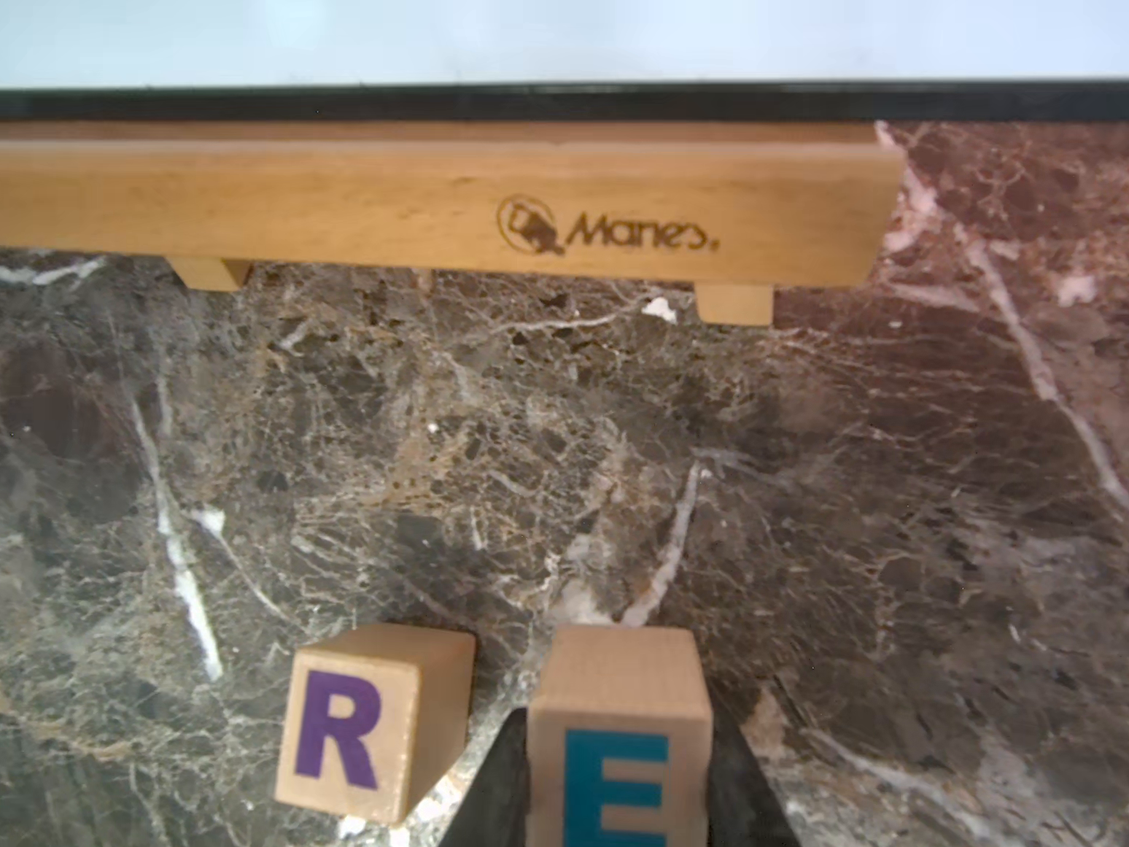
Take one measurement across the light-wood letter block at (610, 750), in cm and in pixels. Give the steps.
Real size ≈ 2.9 cm
Edge pixels: (527, 750), (710, 752)
Apparent size = √((710 - 527)² + (752 - 750)²) = 183 px
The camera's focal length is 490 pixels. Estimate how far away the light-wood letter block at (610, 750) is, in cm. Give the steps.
Depth = focal length · real size / apparent size = 490 · 2.9 / 183 = 7.8 cm
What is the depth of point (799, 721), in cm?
11.7
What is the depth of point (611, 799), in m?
0.076
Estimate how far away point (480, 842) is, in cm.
6.2
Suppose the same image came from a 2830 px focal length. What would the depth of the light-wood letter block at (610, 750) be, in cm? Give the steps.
Depth = focal length · real size / apparent size = 2830 · 2.9 / 183 = 44.8 cm
